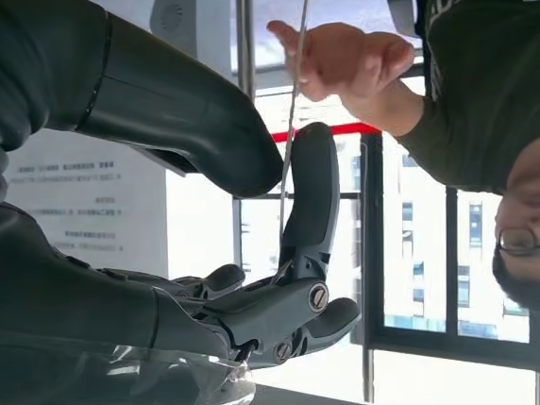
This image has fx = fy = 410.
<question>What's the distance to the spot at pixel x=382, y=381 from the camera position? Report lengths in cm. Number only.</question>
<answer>358.1</answer>
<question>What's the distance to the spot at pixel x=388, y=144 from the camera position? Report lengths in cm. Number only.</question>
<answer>362.5</answer>
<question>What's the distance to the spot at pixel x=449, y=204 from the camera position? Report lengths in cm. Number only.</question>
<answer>340.1</answer>
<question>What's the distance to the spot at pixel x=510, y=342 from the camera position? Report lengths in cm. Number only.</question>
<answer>314.4</answer>
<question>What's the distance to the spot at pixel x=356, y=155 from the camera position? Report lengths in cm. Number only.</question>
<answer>370.2</answer>
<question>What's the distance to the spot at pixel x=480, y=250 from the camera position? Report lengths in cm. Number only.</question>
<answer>329.6</answer>
